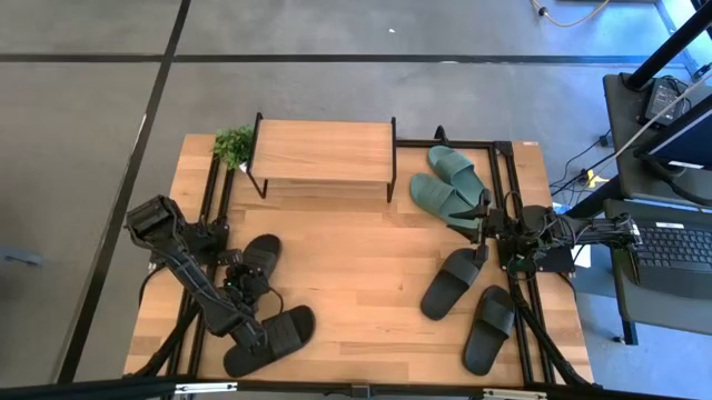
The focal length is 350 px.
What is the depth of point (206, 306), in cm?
69.7
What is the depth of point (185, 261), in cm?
66.0
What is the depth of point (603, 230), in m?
0.855
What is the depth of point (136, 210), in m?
0.664
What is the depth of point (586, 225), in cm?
85.9
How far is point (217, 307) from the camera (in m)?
0.704
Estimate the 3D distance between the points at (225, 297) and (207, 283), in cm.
5.4
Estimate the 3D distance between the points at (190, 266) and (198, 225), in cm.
27.1
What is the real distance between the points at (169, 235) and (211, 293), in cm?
17.8
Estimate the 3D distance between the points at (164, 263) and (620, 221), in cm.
102.6
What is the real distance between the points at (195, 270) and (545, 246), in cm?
82.1
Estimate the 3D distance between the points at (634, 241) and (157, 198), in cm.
110.7
